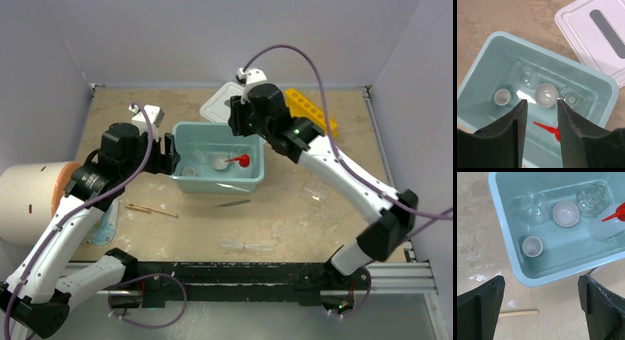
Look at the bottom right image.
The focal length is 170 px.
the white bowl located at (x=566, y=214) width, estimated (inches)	2.6
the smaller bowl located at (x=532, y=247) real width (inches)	1.7
